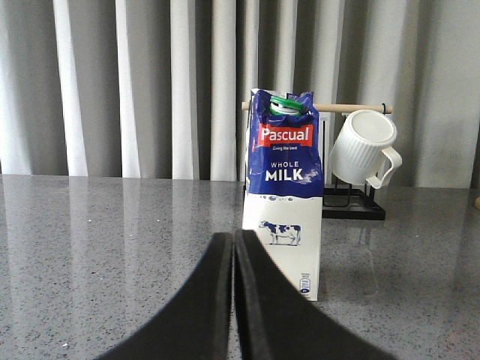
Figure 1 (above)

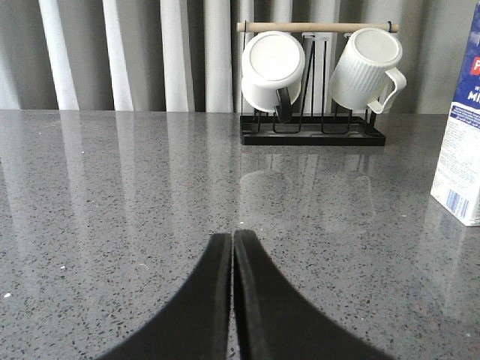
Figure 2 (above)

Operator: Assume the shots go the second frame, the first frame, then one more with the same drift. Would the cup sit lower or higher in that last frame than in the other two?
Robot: Lower
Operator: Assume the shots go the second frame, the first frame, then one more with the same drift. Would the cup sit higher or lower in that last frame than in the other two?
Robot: Lower
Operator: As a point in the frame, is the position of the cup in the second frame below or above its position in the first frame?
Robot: Above
